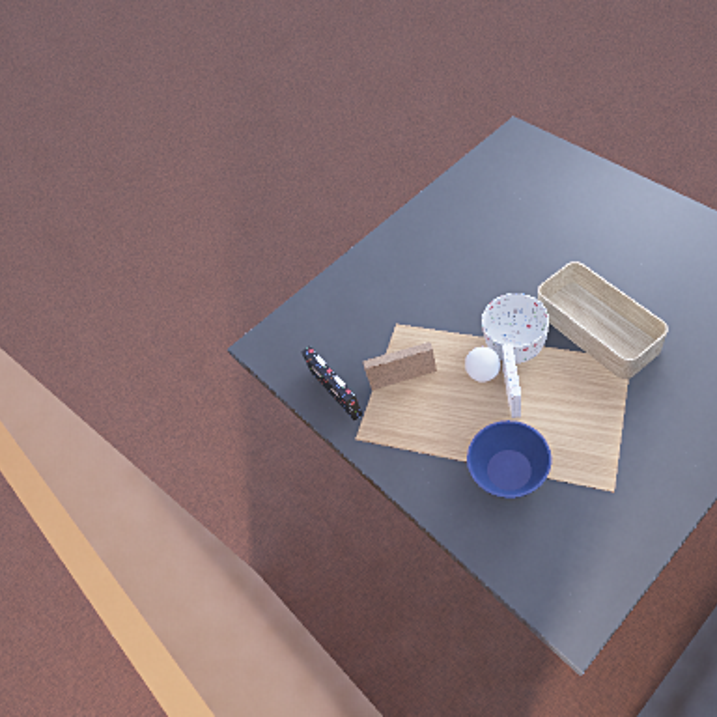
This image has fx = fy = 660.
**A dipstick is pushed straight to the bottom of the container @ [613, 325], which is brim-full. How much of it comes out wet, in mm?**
about 53 millimetres

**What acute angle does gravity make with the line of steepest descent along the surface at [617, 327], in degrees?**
about 89°

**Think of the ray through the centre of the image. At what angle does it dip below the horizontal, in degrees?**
about 54°

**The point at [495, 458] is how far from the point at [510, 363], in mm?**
about 148 millimetres

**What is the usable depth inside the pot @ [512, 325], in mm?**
about 49 millimetres

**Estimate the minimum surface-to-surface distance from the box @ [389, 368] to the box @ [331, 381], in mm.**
about 39 millimetres

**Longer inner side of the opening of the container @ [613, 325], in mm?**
about 202 millimetres

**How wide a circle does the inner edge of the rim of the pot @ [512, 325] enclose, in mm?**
about 105 millimetres

